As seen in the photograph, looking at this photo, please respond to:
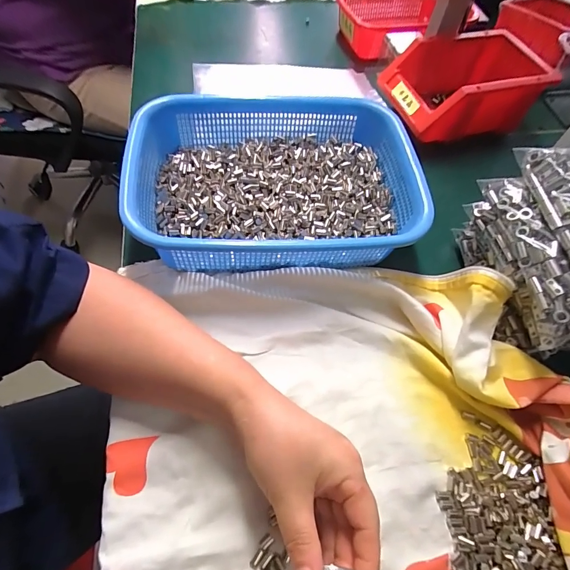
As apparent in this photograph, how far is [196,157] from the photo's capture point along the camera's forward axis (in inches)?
16.09

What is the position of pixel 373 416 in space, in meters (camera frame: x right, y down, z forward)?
(0.078, 0.117, 0.308)

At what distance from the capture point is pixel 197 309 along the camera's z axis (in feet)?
1.102

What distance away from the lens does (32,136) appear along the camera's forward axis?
87.9 cm

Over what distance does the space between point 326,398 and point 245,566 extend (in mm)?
138

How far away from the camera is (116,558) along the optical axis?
23.9cm

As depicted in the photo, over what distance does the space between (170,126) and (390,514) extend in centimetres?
43.5

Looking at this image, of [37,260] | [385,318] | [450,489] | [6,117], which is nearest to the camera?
[37,260]

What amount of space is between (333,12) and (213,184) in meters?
0.531

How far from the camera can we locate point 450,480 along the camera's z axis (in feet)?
0.937

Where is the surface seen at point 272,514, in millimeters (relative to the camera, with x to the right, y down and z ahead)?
(-10, 175, 260)

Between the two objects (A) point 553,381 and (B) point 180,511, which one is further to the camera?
(A) point 553,381

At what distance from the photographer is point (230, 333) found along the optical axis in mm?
330

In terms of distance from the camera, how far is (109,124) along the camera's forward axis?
2.822 feet

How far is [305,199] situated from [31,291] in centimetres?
26.3

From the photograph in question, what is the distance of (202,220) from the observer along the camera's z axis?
0.362 metres

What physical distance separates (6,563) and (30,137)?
97.1cm

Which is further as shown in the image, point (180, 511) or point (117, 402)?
point (117, 402)

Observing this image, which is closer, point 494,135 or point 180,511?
point 180,511

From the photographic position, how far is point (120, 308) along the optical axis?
0.867ft

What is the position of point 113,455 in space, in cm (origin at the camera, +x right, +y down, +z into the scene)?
(-13.6, 13.6, 27.1)

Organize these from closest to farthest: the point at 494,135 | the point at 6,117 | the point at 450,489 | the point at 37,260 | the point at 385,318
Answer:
the point at 37,260 < the point at 450,489 < the point at 385,318 < the point at 494,135 < the point at 6,117
